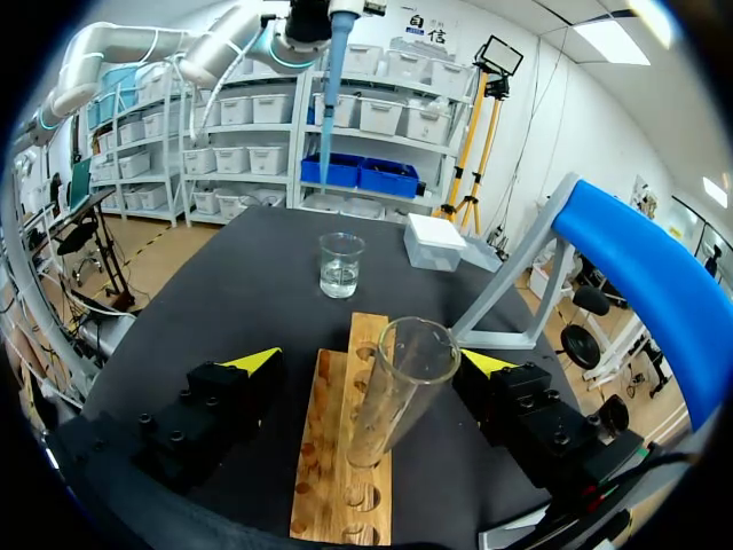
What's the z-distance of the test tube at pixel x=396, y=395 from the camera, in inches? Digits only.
2.5

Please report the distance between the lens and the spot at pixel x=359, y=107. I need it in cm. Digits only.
141.9

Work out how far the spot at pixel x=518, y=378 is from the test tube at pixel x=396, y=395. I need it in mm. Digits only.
45

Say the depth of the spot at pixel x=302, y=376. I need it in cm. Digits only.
24.9

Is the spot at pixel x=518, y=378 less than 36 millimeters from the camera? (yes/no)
no

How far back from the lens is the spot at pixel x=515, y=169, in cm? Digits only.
195.3

